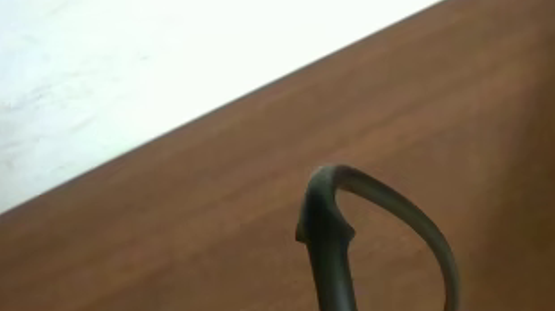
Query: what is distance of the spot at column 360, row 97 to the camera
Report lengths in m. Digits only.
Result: 0.644
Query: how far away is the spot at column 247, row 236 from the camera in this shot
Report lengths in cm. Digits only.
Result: 60.5
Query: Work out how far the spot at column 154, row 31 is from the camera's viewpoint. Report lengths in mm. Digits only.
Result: 568
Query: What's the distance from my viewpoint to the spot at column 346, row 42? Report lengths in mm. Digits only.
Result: 673
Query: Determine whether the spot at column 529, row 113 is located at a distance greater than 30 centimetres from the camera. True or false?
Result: true
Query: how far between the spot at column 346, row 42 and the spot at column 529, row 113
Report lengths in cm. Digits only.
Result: 22.0
